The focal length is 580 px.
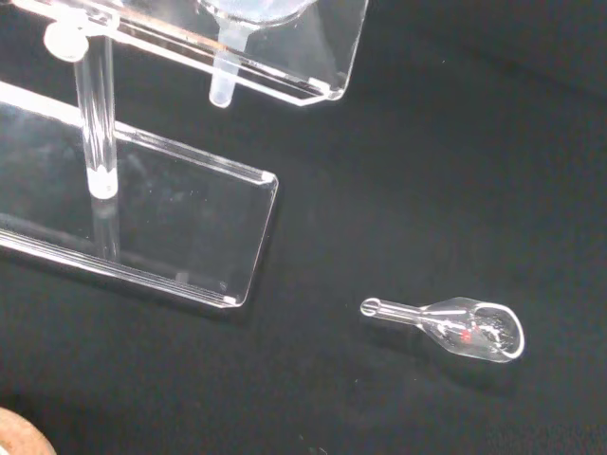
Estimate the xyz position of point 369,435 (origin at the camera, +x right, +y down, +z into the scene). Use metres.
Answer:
(0.036, 0.119, 0.334)

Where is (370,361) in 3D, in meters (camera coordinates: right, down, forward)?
(0.039, 0.081, 0.354)

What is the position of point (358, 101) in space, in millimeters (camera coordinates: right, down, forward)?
(40, -96, 441)

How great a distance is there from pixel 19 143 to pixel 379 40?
0.926 feet

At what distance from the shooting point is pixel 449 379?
0.363 metres

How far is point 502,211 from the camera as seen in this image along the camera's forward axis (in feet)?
1.419

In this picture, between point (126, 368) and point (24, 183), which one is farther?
point (24, 183)

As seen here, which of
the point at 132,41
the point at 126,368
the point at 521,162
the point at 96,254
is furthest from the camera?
the point at 521,162

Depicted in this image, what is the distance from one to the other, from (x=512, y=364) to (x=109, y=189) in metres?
0.276

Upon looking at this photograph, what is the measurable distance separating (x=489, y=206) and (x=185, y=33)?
30.5cm

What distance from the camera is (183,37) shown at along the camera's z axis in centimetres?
18.5

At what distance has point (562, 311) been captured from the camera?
40.8 cm

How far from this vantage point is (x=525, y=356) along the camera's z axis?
38.5 centimetres

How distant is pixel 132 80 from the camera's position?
0.394 metres

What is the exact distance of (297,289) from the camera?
0.361 m

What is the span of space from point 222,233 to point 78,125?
0.372 feet

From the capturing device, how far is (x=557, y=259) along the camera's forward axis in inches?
16.81

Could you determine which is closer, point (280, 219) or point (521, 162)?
point (280, 219)

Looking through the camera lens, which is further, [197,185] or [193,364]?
[197,185]

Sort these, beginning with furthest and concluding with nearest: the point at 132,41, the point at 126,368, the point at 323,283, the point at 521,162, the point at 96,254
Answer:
the point at 521,162, the point at 323,283, the point at 96,254, the point at 126,368, the point at 132,41

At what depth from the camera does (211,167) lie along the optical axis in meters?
0.380

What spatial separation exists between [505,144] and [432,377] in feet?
0.675

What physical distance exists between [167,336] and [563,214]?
30.9 cm
